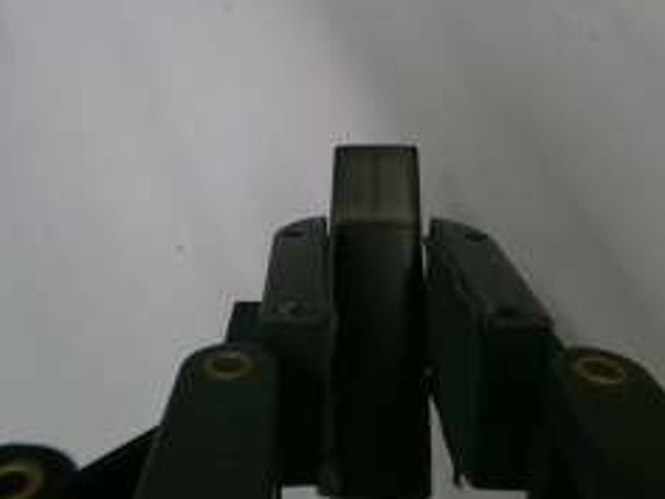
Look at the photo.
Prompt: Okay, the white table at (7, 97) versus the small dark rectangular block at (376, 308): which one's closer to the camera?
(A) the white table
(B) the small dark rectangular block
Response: B

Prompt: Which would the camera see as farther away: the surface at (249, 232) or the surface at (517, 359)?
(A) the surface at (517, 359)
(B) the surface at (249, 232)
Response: B

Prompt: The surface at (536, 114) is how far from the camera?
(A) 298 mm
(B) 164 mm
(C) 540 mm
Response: B

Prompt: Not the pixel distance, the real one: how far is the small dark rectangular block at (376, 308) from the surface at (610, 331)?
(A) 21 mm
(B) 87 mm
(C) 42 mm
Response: B

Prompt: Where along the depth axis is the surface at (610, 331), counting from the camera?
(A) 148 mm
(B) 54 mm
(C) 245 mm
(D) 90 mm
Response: A

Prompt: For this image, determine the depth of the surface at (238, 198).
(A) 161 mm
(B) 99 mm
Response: A

